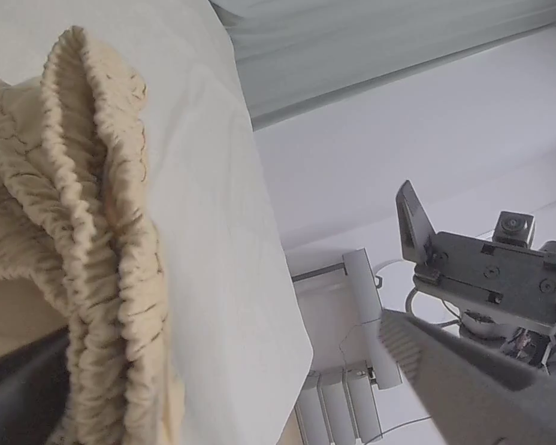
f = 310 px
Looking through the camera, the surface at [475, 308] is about 0.7 ft away.
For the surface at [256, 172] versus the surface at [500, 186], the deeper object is the surface at [500, 186].
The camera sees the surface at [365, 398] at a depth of 6.9 ft.
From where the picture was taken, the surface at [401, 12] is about 4.6 ft away.
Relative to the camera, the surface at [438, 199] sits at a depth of 7.7 ft.
